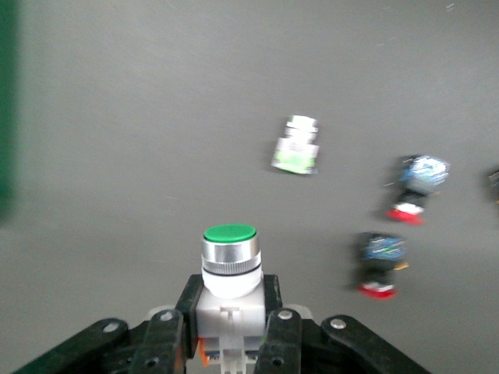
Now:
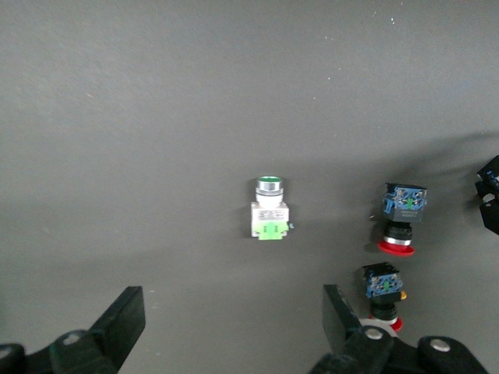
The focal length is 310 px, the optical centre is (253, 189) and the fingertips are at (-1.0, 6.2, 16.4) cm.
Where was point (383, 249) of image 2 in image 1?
[392, 216]
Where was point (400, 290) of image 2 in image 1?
[402, 258]
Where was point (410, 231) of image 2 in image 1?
[422, 202]
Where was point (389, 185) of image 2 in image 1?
[413, 157]
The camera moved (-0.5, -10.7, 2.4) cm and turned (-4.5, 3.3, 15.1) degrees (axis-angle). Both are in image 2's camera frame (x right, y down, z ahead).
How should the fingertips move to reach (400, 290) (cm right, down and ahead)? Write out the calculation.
In image 1: (402, 258)
Lens distortion: small
Corrected for the turn = (402, 258) rotated by (4.5, -3.3, -15.1) degrees = (389, 194)
Shift in y = 194 - 290 = -96 px
Pixels from centre = 194 - 189 = 5 px
Depth = (focal length * move down - pixels from centre * move ahead) / shift = (310 * (-10.7) - 5 * 2.4) / (-96) = (-3317 - 12) / (-96) = -3329 / (-96) = 34.7 cm
Right of the camera ≈ 16.6 cm
Down from the camera ≈ 11.4 cm
Offset = (right, down, depth) - fingertips = (16.6, 11.4, 34.7) - (-1.0, 6.2, 16.4) = (17.6, 5.2, 18.3) cm
If I closed now, would that point be between the fingertips? no
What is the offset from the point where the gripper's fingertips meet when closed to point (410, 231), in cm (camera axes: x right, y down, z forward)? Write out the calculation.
In image 1: (422, 202)
Lens distortion: small
Corrected for the turn = (422, 202) rotated by (4.5, -3.3, -15.1) degrees = (395, 137)
Shift in y = 137 - 231 = -94 px
Pixels from centre = 137 - 189 = -52 px
Depth = (focal length * move down - pixels from centre * move ahead) / shift = (310 * (-10.7) - (-52) * 2.4) / (-94) = (-3317 - (-124.8)) / (-94) = -3192.2 / (-94) = 34.0 cm
Right of the camera = (x - centre x) * depth / focal length = (410 - 253) * 34.0 / 310 = 17.2 cm
Down from the camera = (y - centre y) * depth / focal length = (231 - 189) * 34.0 / 310 = 4.6 cm
Offset = (right, down, depth) - fingertips = (17.2, 4.6, 34.0) - (-1.0, 6.2, 16.4) = (18.2, -1.6, 17.6) cm
If I closed now, would that point be between the fingertips? no
